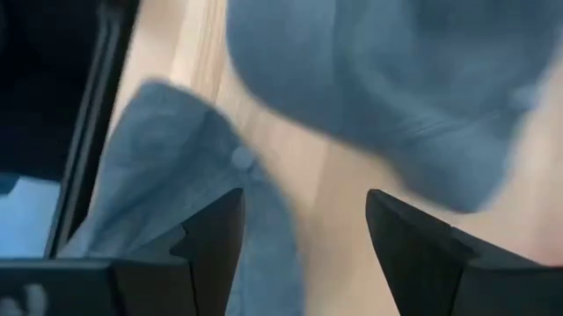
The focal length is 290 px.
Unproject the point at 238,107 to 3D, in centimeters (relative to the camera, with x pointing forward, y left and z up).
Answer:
(22.0, 3.3, 3.9)

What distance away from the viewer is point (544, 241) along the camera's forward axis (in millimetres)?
179

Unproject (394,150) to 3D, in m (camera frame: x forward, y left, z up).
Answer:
(0.191, -0.075, 0.005)

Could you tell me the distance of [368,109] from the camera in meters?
0.189

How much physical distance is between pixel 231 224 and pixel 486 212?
0.592ft

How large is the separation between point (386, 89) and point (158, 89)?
6.09 inches

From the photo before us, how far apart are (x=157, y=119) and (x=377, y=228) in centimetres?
15.7

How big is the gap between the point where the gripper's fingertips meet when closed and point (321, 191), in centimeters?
9.8

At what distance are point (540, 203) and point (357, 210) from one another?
4.48 inches

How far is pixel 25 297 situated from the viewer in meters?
0.036

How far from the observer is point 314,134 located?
0.208 metres

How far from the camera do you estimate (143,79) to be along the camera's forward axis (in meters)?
0.231

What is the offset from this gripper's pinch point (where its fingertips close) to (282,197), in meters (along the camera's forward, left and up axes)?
(0.099, 0.010, -0.010)

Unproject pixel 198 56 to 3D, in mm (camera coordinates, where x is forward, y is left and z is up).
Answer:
(230, 67, 82)

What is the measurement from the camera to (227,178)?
0.207m

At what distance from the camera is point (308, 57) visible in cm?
18.9

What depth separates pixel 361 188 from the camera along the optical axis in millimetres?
200

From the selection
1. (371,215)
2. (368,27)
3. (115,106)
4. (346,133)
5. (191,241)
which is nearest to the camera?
(191,241)

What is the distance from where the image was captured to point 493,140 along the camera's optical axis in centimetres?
18.4

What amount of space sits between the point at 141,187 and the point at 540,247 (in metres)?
0.259

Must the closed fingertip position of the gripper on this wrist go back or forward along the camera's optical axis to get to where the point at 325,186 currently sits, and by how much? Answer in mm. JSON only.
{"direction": "forward", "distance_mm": 96}

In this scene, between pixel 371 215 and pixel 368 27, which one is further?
pixel 368 27

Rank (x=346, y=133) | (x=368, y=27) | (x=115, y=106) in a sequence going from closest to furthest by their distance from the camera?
(x=368, y=27)
(x=346, y=133)
(x=115, y=106)

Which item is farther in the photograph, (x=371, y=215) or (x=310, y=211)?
(x=310, y=211)

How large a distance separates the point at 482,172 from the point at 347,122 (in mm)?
91

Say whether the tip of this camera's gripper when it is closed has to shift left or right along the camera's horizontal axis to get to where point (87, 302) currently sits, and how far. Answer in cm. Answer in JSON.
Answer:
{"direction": "left", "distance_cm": 3.5}
